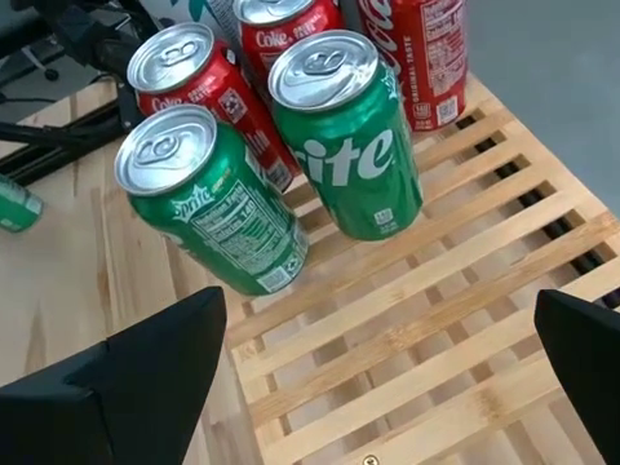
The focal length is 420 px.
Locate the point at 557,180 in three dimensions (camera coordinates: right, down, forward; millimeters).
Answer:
(164, -35, 262)

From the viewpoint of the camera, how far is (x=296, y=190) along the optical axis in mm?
331

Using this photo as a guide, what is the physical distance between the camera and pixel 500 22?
1711 mm

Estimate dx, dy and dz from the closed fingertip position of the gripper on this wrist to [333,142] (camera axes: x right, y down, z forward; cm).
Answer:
(-1.0, -6.1, 9.2)

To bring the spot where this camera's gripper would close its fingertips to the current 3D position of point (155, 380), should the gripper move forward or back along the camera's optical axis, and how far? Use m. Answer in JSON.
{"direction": "back", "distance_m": 0.031}

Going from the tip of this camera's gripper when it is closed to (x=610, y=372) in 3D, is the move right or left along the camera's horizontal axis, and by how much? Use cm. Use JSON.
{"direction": "right", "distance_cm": 3.7}

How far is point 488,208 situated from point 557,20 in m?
1.829

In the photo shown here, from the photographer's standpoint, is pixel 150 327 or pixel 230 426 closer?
pixel 150 327

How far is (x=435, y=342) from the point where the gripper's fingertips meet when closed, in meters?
0.154

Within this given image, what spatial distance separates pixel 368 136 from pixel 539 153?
5.97 inches

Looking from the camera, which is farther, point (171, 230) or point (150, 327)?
point (171, 230)

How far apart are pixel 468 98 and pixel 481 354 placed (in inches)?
7.76

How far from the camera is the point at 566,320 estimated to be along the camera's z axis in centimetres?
8.8

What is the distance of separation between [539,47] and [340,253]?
173.3 cm

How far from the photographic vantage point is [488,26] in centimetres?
172.0

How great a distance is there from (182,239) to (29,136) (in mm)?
604

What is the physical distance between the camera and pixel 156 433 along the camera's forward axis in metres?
0.078

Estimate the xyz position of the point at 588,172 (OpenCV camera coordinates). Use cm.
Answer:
(89.1, -19.3, 125.6)

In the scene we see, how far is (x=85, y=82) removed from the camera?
2.517 m

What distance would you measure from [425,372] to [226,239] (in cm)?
13.4

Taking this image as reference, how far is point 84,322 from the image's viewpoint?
0.561 m

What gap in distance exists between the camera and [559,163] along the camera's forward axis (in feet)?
0.874

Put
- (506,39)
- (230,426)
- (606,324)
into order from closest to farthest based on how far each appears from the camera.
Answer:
(606,324)
(230,426)
(506,39)

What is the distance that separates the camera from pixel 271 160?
296 mm

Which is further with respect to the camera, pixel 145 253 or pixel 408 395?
pixel 145 253

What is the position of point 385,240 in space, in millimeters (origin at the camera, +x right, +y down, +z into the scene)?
(52, 6, 284)

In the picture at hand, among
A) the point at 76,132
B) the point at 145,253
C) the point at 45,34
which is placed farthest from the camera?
the point at 45,34
